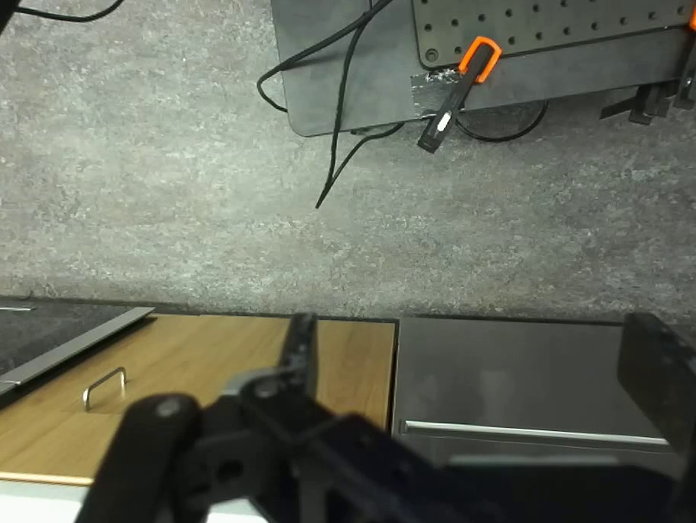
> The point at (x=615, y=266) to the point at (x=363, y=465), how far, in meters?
1.359 metres
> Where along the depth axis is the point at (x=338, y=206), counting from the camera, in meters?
1.366 metres
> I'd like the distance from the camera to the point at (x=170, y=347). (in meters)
1.090 metres
